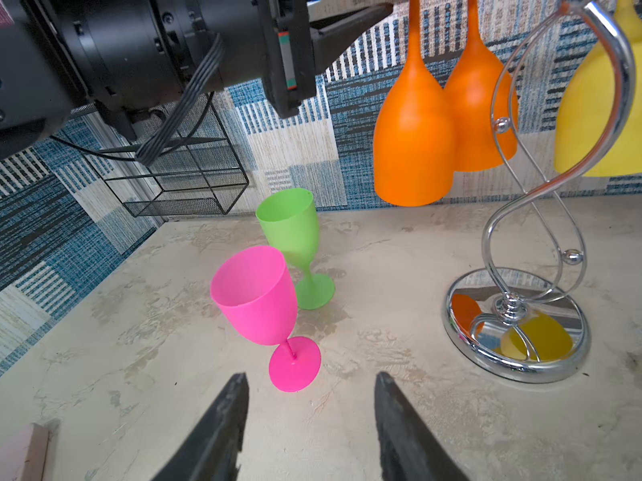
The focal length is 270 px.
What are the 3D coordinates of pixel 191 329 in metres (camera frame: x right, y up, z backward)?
(-0.231, -0.148, -0.475)

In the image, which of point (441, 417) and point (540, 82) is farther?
point (540, 82)

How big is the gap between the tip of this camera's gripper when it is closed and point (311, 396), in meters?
0.28

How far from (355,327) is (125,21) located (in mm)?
381

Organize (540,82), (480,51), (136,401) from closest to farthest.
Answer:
(480,51), (136,401), (540,82)

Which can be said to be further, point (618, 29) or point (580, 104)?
point (580, 104)

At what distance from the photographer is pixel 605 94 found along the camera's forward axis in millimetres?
233

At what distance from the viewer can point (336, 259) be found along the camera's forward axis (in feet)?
1.71

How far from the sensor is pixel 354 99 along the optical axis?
0.53 m

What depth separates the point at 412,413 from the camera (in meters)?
0.08

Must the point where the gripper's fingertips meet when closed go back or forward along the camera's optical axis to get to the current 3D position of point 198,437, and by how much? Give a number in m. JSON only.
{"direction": "back", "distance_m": 0.030}

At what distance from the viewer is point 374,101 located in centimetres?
51.7

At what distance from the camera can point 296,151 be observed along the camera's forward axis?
2.048 feet

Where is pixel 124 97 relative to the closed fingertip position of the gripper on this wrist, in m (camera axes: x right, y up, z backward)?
(-0.115, 0.130, -0.062)

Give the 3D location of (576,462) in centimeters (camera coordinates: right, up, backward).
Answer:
(22.5, -18.3, -25.0)

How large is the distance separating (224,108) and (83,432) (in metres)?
0.60

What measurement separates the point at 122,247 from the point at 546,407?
3.192 feet

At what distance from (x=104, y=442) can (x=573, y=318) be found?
0.61m

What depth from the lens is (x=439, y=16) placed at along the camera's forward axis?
1.379ft

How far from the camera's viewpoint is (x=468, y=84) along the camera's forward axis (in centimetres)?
26.2

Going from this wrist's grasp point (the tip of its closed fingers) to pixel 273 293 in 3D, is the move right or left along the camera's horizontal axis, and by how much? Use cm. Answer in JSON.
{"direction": "left", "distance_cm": 4.3}

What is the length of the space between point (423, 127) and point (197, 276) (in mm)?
531

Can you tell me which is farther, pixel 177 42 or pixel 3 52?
pixel 177 42

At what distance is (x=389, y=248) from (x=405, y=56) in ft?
1.01

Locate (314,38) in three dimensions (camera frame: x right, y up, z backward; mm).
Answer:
(-4, 120, -171)

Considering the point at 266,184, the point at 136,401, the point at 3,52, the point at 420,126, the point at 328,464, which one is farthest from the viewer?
the point at 266,184

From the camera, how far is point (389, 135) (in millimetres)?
242
